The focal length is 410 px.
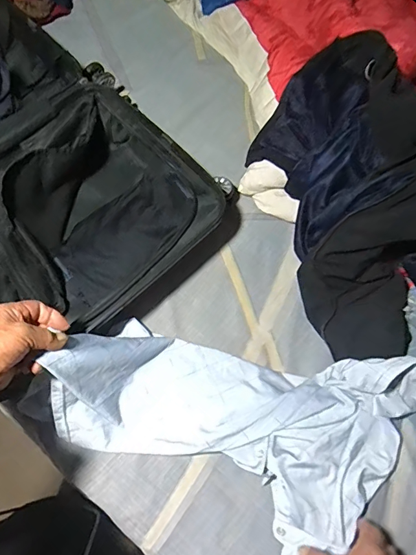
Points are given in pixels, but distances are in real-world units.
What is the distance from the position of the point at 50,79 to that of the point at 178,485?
2.524 feet

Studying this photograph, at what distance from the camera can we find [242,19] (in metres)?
0.93

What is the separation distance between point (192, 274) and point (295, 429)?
29.5cm

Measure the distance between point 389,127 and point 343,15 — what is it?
13.22 inches

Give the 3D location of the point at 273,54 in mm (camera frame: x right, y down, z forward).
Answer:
(132, -454, 839)

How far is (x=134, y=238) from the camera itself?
0.67 m

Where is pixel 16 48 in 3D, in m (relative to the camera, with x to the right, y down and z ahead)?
(-0.401, -0.478, 0.823)

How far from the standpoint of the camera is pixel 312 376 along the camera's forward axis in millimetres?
674

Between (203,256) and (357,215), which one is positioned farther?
(203,256)

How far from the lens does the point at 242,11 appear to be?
0.94 meters

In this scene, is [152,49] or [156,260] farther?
[152,49]

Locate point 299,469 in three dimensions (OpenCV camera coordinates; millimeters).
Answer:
(126, 266, 588)

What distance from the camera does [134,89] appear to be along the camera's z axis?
2.934 ft

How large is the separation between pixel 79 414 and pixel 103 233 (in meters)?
0.28

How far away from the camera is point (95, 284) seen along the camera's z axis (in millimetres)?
636

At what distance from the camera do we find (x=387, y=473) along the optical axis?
610 millimetres

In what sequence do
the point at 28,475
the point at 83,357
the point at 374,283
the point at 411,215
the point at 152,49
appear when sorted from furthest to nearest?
the point at 28,475 > the point at 152,49 > the point at 374,283 > the point at 411,215 > the point at 83,357

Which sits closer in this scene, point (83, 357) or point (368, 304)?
point (83, 357)

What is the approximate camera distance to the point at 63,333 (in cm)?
49.5

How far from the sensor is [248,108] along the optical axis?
0.88 m

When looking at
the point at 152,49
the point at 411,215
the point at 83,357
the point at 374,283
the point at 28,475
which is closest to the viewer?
the point at 83,357

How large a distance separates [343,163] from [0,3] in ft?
2.63

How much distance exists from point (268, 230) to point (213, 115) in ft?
0.95
